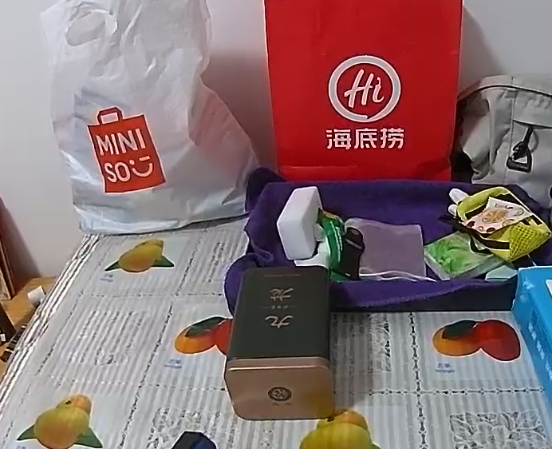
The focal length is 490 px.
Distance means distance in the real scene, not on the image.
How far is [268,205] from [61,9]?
350 mm

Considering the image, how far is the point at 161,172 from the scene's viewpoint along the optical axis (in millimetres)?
558

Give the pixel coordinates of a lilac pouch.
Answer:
(392, 246)

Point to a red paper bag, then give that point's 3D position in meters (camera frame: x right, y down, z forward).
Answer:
(362, 89), at (0.097, -0.163, 0.566)

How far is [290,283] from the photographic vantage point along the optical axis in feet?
1.363

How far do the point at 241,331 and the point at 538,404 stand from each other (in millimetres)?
253

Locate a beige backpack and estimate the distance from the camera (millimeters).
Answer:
(506,125), 576 millimeters

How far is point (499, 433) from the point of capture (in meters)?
0.327

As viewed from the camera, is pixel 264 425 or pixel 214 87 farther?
pixel 214 87

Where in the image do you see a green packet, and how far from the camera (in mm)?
(453, 256), 474 mm

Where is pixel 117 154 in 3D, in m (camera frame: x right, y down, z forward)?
(-0.185, -0.084, 0.547)

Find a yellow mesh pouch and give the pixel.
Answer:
[501, 222]

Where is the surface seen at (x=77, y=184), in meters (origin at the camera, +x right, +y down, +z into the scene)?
(-0.259, -0.058, 0.601)

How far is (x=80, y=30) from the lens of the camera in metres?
0.479

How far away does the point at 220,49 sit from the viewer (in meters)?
0.670

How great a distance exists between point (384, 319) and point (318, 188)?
0.221m

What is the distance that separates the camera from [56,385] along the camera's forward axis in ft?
1.405

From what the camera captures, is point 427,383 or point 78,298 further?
point 78,298

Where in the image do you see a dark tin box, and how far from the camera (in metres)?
(280, 347), 0.353 metres

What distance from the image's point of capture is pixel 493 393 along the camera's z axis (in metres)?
0.362

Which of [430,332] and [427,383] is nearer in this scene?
[427,383]

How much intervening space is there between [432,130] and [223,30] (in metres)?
0.320

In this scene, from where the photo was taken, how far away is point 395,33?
52.7 cm
